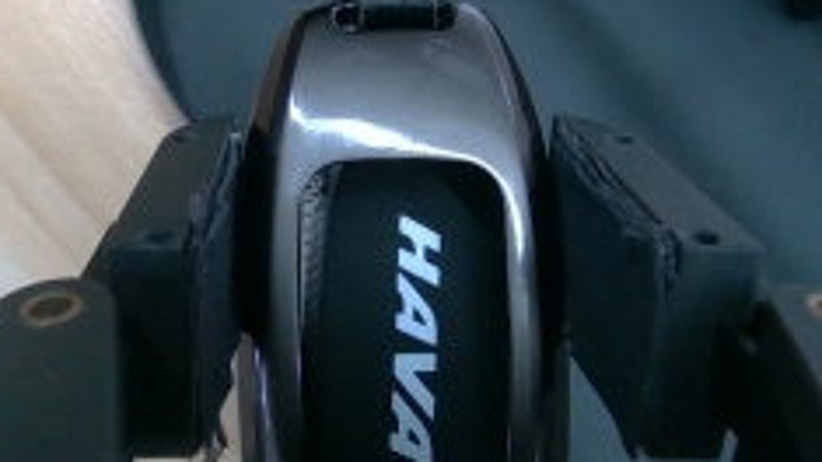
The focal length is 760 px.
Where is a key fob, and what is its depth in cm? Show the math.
Pixel: (400, 355)
Edges: (250, 264), (547, 264)
Span in pixels = 547 - 250 = 297 px
Physical span ≈ 3.3 cm
Distance from the camera = focal length · physical span / span in pixels = 760 · 3.3 / 297 = 8.4 cm
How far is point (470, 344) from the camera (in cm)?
8.1
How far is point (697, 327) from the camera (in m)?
0.068
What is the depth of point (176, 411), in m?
0.071
